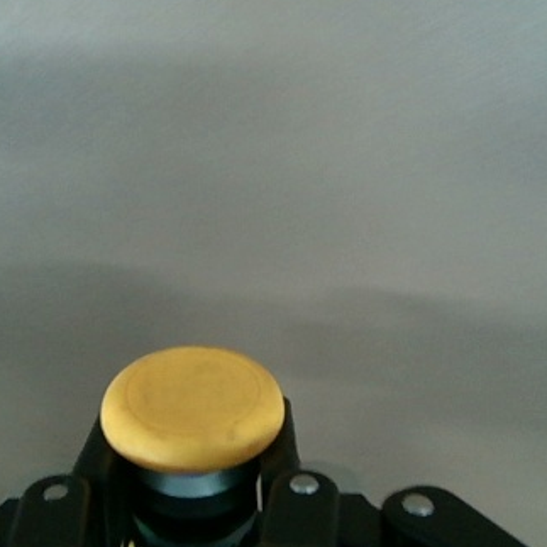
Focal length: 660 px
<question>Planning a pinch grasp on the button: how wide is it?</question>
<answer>approximately 3.8 cm</answer>
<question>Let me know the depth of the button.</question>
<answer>approximately 13.2 cm</answer>
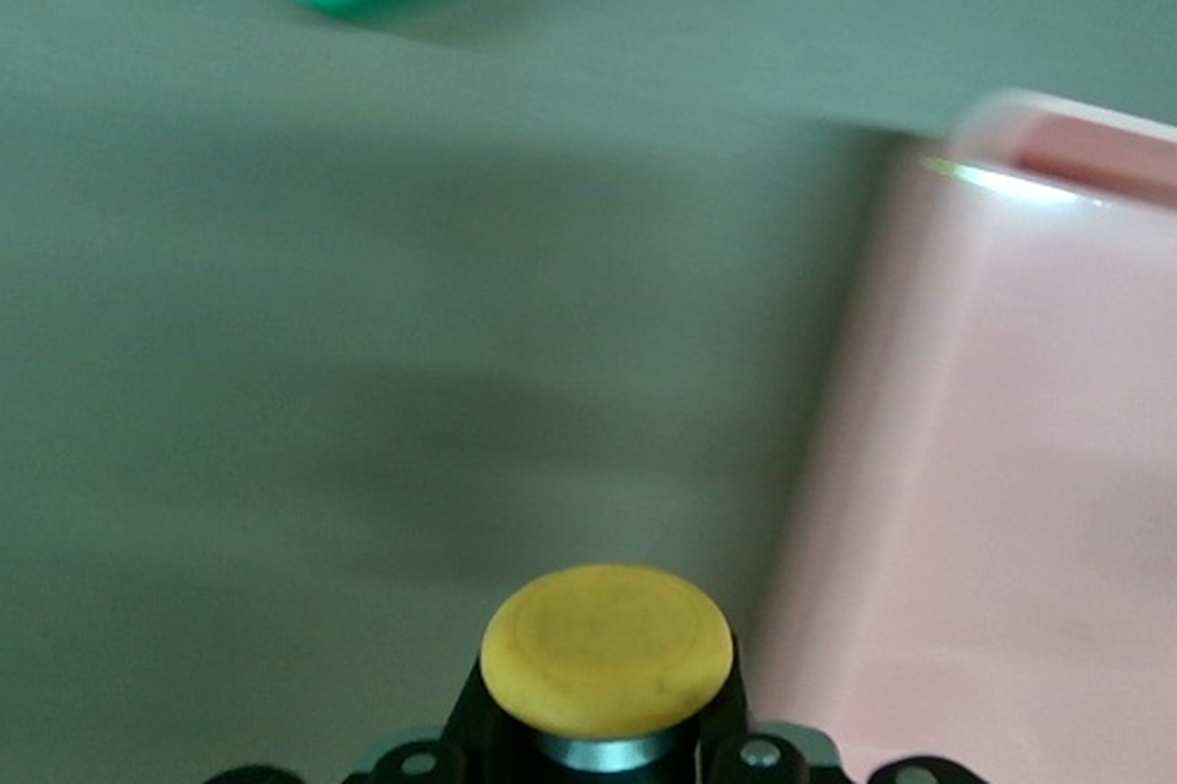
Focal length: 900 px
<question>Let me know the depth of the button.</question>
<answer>approximately 13.0 cm</answer>
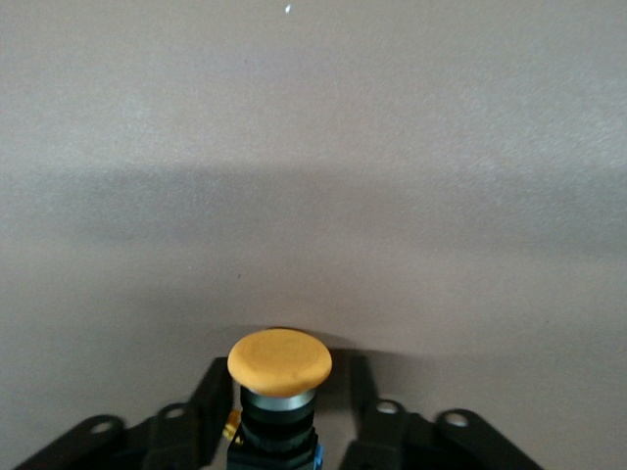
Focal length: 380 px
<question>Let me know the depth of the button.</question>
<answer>approximately 13.1 cm</answer>
